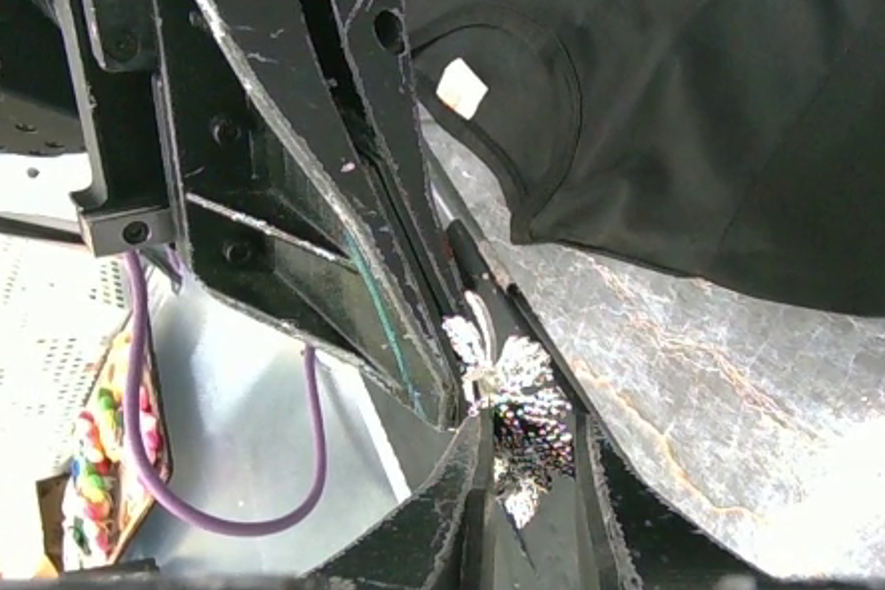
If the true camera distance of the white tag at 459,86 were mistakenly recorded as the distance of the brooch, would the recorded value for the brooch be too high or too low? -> too high
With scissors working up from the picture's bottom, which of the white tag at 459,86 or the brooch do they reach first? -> the brooch
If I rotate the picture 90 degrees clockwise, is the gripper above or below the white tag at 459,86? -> below
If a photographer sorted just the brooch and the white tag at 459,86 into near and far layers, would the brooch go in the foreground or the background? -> the foreground
